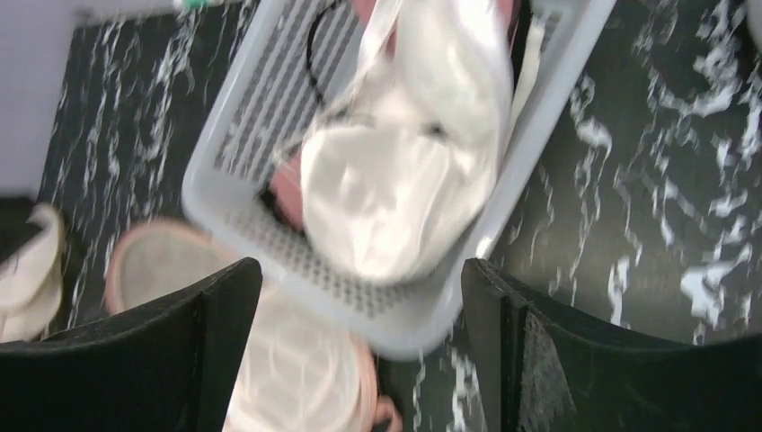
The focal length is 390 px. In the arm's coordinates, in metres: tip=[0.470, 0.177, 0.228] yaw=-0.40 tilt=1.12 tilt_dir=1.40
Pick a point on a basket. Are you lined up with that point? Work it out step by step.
Basket: pixel (404, 335)
Spot straight below the gripper: (469, 280)
Error right in the picture ≈ -0.023 m
Error up in the picture ≈ -0.037 m
Picture right, in the arm's axes = (cos(yaw), sin(yaw)) = (cos(-0.40), sin(-0.40)) = (0.921, -0.389)
Picture up, in the arm's axes = (-sin(yaw), cos(yaw)) = (0.389, 0.921)
Move = error right × picture right + error up × picture up = -0.023 × (0.921, -0.389) + (-0.037) × (0.389, 0.921) = (-0.036, -0.025) m
Target = tip + move = (0.470, 0.177) + (-0.036, -0.025) = (0.434, 0.152) m
Distance to move = √((-0.036)² + (-0.025)²) = 0.044 m
Lined up (within 0.02 m)? 0.044 ≥ 0.02, so no
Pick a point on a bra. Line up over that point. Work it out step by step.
Bra: pixel (395, 189)
Spot straight below the gripper: (469, 280)
Error right in the picture ≈ -0.042 m
Error up in the picture ≈ 0.071 m
Picture right, in the arm's axes = (cos(yaw), sin(yaw)) = (cos(-0.40), sin(-0.40)) = (0.921, -0.389)
Picture up, in the arm's axes = (-sin(yaw), cos(yaw)) = (0.389, 0.921)
Move = error right × picture right + error up × picture up = -0.042 × (0.921, -0.389) + 0.071 × (0.389, 0.921) = (-0.011, 0.082) m
Target = tip + move = (0.470, 0.177) + (-0.011, 0.082) = (0.459, 0.259) m
Distance to move = √((-0.011)² + 0.082²) = 0.083 m
Lined up already (within 0.02 m)? 0.083 ≥ 0.02, so no
